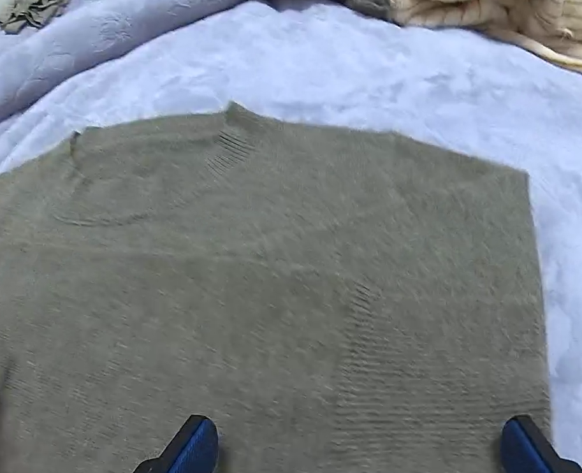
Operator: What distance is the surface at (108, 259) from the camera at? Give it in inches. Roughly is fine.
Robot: Approximately 7 inches
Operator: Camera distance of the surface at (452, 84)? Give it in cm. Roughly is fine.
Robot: Approximately 26 centimeters
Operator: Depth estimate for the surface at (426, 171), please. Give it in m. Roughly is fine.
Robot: Approximately 0.20 meters
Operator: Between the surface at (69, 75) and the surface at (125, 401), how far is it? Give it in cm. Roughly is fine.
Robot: Approximately 42 centimeters
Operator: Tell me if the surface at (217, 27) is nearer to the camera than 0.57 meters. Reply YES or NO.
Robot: YES
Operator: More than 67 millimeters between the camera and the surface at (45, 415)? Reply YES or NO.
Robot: YES
